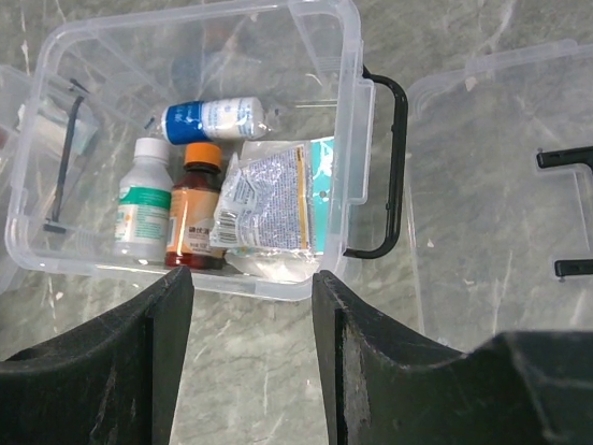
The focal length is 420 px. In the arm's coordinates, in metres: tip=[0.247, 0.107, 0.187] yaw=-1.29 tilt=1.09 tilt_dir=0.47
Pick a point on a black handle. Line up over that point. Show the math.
Black handle: pixel (394, 202)
Where the gripper would land: (303, 282)
Error right in the image ≈ 0.042 m
Error up in the image ≈ 0.047 m
Image right, in the arm's axes = (cos(yaw), sin(yaw)) = (cos(-1.29), sin(-1.29)) = (0.277, -0.961)
Image up, in the arm's axes = (-sin(yaw), cos(yaw)) = (0.961, 0.277)
Move = error right * image right + error up * image up = 0.042 * (0.277, -0.961) + 0.047 * (0.961, 0.277) = (0.057, -0.027) m
New position = tip + move = (0.247, 0.107) + (0.057, -0.027) = (0.304, 0.080) m
Length of the move = sqrt(0.057^2 + (-0.027)^2) = 0.063 m
Lined up to begin with (within 0.02 m)? 0.063 >= 0.02, so no
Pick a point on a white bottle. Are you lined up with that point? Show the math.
White bottle: pixel (142, 229)
Where the gripper would land: (303, 282)
Error right in the image ≈ -0.148 m
Error up in the image ≈ 0.046 m
Image right, in the arm's axes = (cos(yaw), sin(yaw)) = (cos(-1.29), sin(-1.29)) = (0.277, -0.961)
Image up, in the arm's axes = (-sin(yaw), cos(yaw)) = (0.961, 0.277)
Move = error right * image right + error up * image up = -0.148 * (0.277, -0.961) + 0.046 * (0.961, 0.277) = (0.003, 0.155) m
New position = tip + move = (0.247, 0.107) + (0.003, 0.155) = (0.250, 0.262) m
Length of the move = sqrt(0.003^2 + 0.155^2) = 0.155 m
Lined up (within 0.02 m)? 0.155 >= 0.02, so no
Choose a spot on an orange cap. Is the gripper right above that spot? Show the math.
Orange cap: pixel (199, 152)
Where the gripper would land: (303, 282)
Error right in the image ≈ -0.105 m
Error up in the image ≈ 0.106 m
Image right, in the arm's axes = (cos(yaw), sin(yaw)) = (cos(-1.29), sin(-1.29)) = (0.277, -0.961)
Image up, in the arm's axes = (-sin(yaw), cos(yaw)) = (0.961, 0.277)
Move = error right * image right + error up * image up = -0.105 * (0.277, -0.961) + 0.106 * (0.961, 0.277) = (0.073, 0.130) m
New position = tip + move = (0.247, 0.107) + (0.073, 0.130) = (0.320, 0.237) m
Length of the move = sqrt(0.073^2 + 0.130^2) = 0.149 m
Lined up (within 0.02 m)? 0.149 >= 0.02, so no
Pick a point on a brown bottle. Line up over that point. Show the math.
Brown bottle: pixel (197, 192)
Where the gripper would land: (303, 282)
Error right in the image ≈ -0.101 m
Error up in the image ≈ 0.071 m
Image right, in the arm's axes = (cos(yaw), sin(yaw)) = (cos(-1.29), sin(-1.29)) = (0.277, -0.961)
Image up, in the arm's axes = (-sin(yaw), cos(yaw)) = (0.961, 0.277)
Move = error right * image right + error up * image up = -0.101 * (0.277, -0.961) + 0.071 * (0.961, 0.277) = (0.040, 0.117) m
New position = tip + move = (0.247, 0.107) + (0.040, 0.117) = (0.287, 0.224) m
Length of the move = sqrt(0.040^2 + 0.117^2) = 0.124 m
Lined up to begin with (within 0.02 m)? 0.124 >= 0.02, so no
